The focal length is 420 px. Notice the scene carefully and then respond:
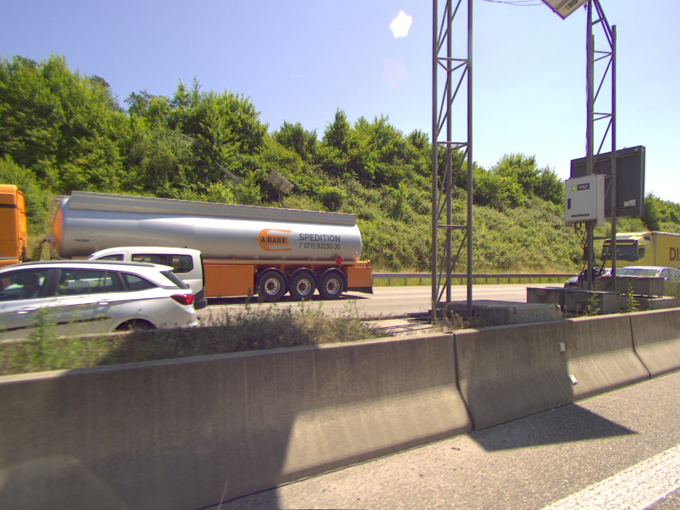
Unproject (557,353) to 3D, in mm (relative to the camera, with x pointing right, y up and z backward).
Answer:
(2513, -1097, -4969)

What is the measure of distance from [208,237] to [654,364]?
39.8ft

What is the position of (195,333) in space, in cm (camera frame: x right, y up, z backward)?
(-141, -74, -401)

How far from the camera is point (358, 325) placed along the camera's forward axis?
12.6 ft

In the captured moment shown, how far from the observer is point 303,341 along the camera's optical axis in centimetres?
333

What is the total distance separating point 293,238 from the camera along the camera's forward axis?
1573 centimetres

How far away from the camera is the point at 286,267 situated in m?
15.7

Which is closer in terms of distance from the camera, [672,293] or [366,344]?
[366,344]

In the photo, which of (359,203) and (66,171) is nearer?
(66,171)

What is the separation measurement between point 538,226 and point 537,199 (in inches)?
363

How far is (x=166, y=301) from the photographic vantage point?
20.7 ft

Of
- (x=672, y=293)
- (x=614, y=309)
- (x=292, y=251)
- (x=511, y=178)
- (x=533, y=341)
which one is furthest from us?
(x=511, y=178)

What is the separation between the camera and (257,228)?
15023 millimetres

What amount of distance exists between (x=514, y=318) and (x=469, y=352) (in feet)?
4.21

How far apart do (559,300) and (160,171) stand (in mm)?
29220

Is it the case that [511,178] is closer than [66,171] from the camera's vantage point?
No

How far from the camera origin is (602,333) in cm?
556

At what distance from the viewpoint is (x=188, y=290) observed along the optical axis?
6677 mm

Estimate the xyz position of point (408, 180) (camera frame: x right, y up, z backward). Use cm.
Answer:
(701, 734, -4364)

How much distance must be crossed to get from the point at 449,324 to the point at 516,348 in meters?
0.86

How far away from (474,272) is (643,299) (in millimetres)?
24674

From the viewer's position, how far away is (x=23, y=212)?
36.6 ft

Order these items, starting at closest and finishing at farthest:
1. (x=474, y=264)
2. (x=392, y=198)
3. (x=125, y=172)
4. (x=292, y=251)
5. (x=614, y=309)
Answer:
(x=614, y=309)
(x=292, y=251)
(x=125, y=172)
(x=474, y=264)
(x=392, y=198)
